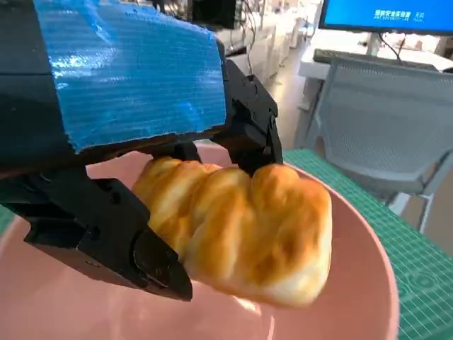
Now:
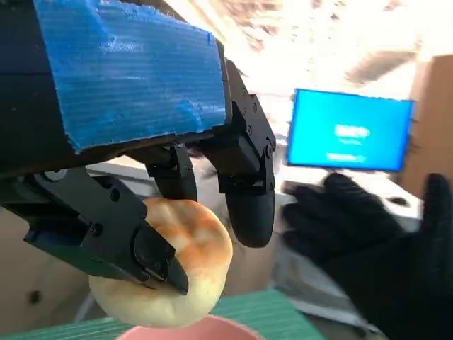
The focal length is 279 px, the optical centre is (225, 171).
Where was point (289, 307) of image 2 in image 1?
[326, 165]
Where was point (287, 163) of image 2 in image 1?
[321, 26]
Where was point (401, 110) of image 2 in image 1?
out of view
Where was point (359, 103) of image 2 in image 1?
out of view
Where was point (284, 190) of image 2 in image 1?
[316, 57]
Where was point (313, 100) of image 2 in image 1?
out of view
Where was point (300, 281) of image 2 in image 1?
hidden
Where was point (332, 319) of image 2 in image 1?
hidden
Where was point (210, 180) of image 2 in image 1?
hidden
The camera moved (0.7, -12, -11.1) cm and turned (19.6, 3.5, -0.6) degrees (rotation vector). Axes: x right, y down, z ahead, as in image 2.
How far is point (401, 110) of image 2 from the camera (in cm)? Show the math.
Match in image 1: out of view, so can't triangulate
Depth ≈ 122.5 cm
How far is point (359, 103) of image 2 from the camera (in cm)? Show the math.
Match in image 1: out of view, so can't triangulate
Depth ≈ 120.2 cm
